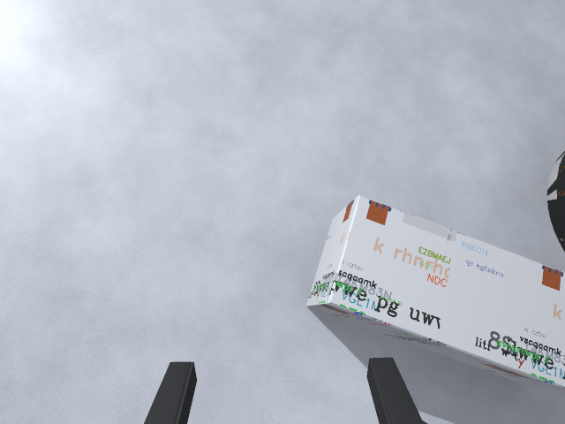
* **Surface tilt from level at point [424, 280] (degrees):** 0 degrees
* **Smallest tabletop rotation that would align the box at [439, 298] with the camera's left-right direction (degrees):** 19 degrees
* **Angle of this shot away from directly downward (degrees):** 18 degrees
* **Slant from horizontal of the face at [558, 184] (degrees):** 72 degrees
